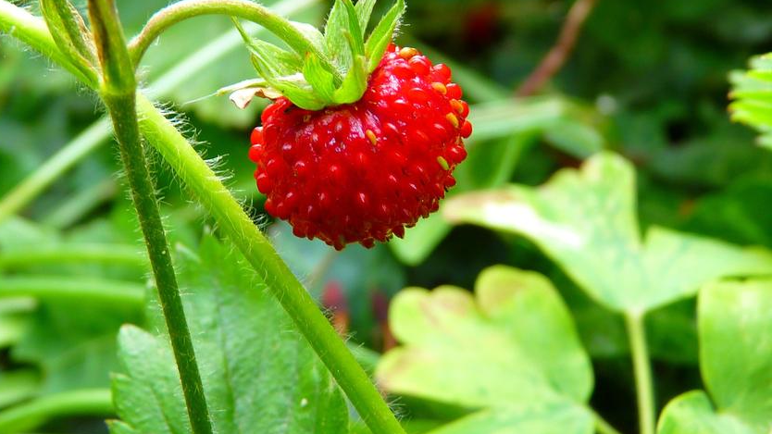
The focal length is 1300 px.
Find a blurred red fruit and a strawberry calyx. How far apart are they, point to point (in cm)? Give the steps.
Blurred red fruit: at (336, 305), depth ~ 12.8 cm
Strawberry calyx: at (328, 54), depth ~ 7.8 cm
Gap across the image ~ 2.2 cm
Depth gap = 12.8 - 7.8 = 5.0 cm
Straight-line distance = sqrt(gap across the image**2 + depth gap**2) = sqrt(2.2**2 + 5.0**2) = 5.5 cm
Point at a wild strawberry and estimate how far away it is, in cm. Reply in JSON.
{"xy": [351, 125], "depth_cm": 7.8}
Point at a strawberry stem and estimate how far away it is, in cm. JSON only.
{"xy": [226, 9], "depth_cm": 7.1}
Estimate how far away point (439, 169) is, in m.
0.08
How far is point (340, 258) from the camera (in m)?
0.14
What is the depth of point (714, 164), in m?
0.14
